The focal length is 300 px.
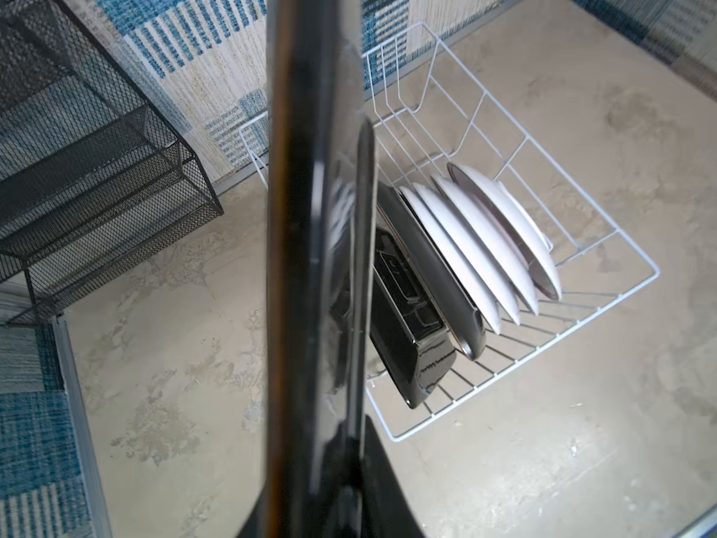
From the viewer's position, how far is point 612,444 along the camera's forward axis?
405 millimetres

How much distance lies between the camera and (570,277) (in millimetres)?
464

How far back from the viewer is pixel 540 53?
1.899 feet

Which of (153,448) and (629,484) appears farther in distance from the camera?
(153,448)

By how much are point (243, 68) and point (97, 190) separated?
0.927 ft

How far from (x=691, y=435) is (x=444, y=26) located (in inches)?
27.88

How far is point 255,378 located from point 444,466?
0.28m

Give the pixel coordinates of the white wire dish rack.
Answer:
(521, 139)

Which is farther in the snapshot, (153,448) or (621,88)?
(621,88)

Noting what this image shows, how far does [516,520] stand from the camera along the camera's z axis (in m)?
0.39

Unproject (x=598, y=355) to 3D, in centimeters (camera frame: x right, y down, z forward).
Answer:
(31.7, 10.6, 43.3)

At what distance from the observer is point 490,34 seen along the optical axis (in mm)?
601

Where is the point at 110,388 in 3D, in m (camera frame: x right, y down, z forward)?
(-0.403, 0.181, 0.459)

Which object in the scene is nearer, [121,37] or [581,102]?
[121,37]

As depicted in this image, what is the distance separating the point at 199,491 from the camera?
0.41 metres

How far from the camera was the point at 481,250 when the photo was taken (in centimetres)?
29.6

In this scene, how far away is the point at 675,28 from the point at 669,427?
0.62 meters

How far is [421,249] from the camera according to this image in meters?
0.27
